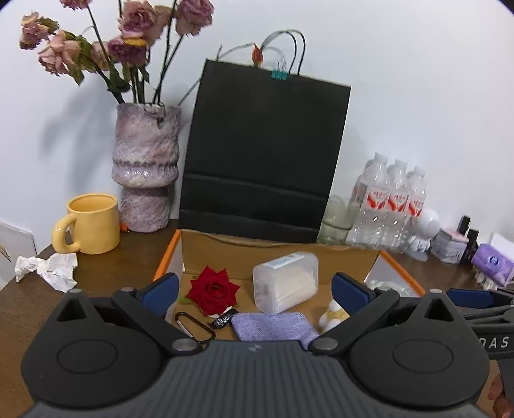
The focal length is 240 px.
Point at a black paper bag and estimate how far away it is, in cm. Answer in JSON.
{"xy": [263, 147], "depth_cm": 38.5}
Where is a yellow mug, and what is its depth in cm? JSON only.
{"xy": [92, 219], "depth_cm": 30.9}
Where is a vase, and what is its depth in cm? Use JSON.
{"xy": [145, 154], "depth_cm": 36.4}
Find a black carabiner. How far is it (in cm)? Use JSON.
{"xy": [179, 314], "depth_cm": 25.9}
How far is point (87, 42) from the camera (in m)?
0.259
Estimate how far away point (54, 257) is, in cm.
25.8
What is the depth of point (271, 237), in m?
0.432
